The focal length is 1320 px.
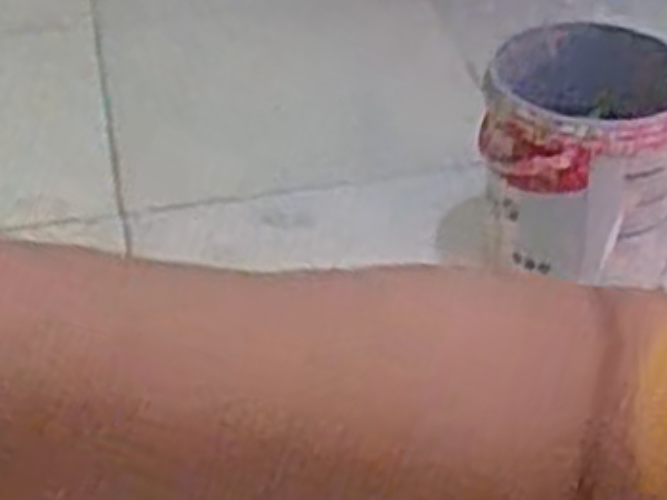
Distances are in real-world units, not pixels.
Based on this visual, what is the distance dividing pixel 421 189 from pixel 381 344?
1.091 metres

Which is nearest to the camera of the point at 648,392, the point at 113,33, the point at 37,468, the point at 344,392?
the point at 37,468

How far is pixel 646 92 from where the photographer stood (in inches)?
48.30

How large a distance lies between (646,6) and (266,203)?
0.829 m

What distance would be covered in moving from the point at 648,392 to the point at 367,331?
78mm

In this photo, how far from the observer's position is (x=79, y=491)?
0.252m

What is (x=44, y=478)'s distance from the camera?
0.797ft

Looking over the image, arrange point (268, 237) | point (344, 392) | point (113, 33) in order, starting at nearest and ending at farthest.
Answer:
point (344, 392) → point (268, 237) → point (113, 33)

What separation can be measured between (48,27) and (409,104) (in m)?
0.486

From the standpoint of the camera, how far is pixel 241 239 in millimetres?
1391

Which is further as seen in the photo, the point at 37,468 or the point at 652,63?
the point at 652,63

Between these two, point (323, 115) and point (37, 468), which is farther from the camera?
point (323, 115)

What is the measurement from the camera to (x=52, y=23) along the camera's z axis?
1.671 m

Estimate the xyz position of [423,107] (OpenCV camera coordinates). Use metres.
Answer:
(0.102, -0.161, 1.497)

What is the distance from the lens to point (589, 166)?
1.093 meters

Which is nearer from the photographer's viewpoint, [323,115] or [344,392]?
[344,392]

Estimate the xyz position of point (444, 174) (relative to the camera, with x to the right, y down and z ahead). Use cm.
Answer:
(11.7, -8.0, 139.0)

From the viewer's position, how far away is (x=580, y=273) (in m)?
1.220

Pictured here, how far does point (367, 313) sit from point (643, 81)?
947mm

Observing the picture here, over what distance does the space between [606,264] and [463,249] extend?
30.9 cm

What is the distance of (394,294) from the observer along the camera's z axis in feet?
1.131

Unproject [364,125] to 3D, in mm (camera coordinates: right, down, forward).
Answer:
(36, -142, 1513)

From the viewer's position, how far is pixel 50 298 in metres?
0.220
